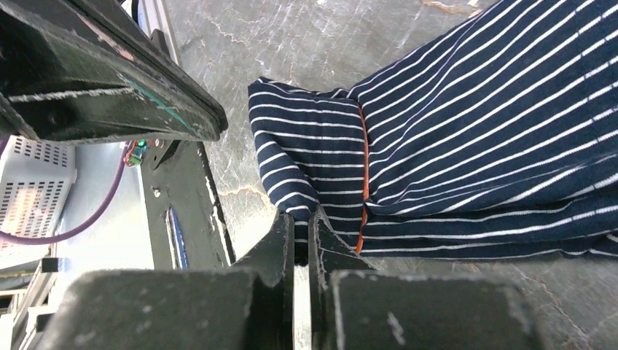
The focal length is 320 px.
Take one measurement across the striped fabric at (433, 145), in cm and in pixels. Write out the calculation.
True span ≈ 9.9 cm
Edge pixels: (433, 41), (433, 257)
Apparent span = 257 - 41 = 216 px
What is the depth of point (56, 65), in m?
0.12
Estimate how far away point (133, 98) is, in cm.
12.7
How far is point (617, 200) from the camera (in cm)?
9.8
